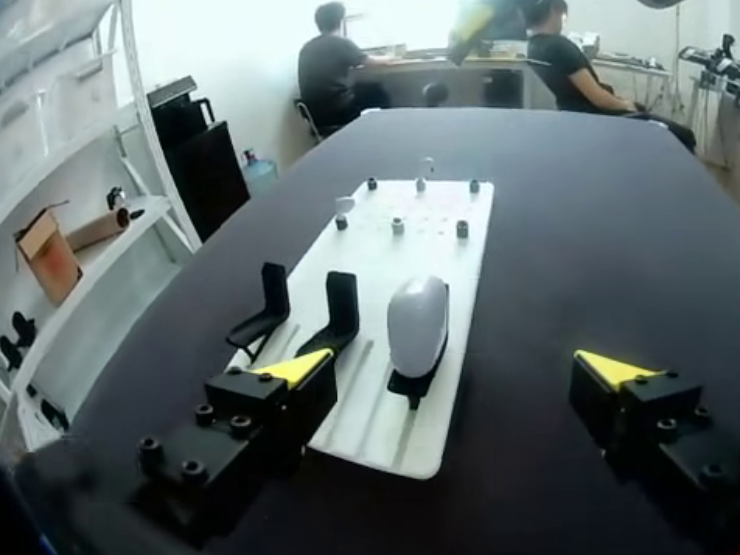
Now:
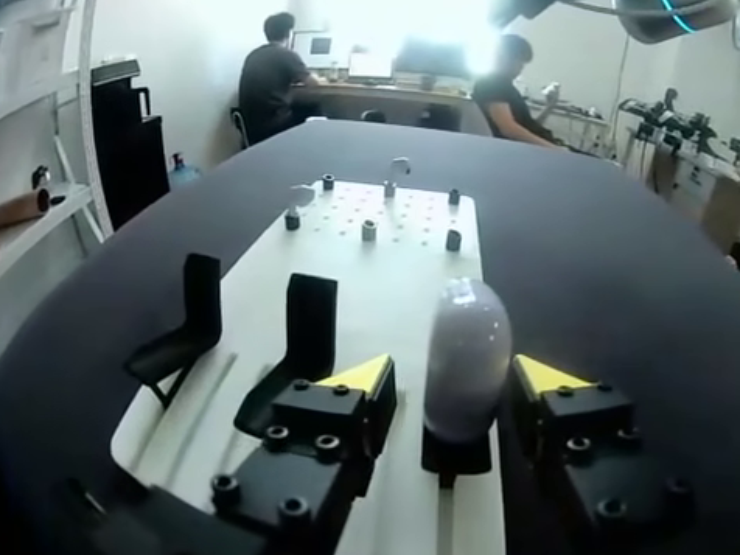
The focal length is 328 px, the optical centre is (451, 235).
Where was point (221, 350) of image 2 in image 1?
[290, 323]
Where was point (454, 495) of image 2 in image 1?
[417, 414]
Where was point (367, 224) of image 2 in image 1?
[395, 221]
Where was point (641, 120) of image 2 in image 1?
[702, 68]
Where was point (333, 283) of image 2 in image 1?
[353, 276]
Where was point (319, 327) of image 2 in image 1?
[346, 305]
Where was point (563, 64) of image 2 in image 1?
[620, 13]
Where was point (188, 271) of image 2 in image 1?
[264, 275]
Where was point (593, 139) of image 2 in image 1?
[657, 90]
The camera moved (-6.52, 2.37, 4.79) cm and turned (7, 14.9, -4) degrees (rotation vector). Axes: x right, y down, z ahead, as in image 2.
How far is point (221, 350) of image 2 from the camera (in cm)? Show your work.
Match in image 1: (290, 323)
Lens distortion: too large to triangulate
Estimated depth: about 11.7 cm
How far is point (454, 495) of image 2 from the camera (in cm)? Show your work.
Match in image 1: (417, 414)
Lens distortion: too large to triangulate
Estimated depth: about 8.6 cm
